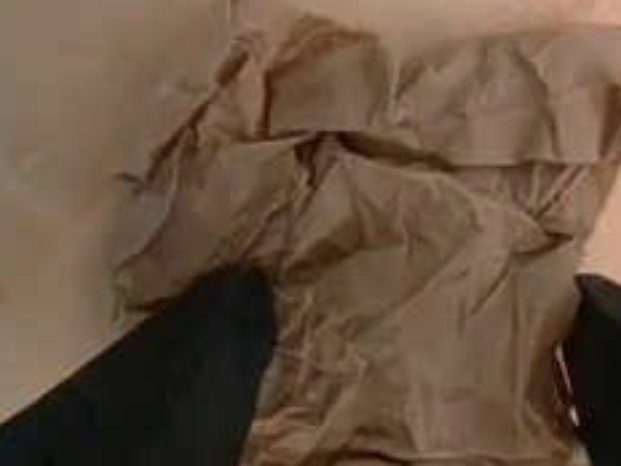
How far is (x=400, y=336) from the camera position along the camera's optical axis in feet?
0.31

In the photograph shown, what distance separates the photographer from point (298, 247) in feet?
0.30

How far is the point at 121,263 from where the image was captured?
9.5 centimetres

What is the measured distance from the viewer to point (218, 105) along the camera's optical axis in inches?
3.52

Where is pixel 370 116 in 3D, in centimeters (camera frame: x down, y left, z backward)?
(-1.2, -0.6, -9.0)

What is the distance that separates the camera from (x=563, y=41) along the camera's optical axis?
0.09 metres

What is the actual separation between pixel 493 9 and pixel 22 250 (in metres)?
0.06

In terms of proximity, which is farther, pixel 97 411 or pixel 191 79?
pixel 191 79

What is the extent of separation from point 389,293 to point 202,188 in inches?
0.89

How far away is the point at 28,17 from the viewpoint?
9.0cm

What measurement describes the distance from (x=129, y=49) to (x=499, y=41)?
0.04 metres

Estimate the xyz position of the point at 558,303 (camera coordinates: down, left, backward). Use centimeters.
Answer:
(0.8, -2.7, -9.5)

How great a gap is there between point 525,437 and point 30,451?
0.179ft

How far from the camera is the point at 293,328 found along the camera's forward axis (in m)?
0.10

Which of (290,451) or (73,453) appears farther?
(290,451)

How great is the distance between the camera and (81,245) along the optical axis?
97 millimetres

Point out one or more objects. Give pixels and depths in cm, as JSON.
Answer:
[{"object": "brown wad", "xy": [400, 266], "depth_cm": 9.2}]
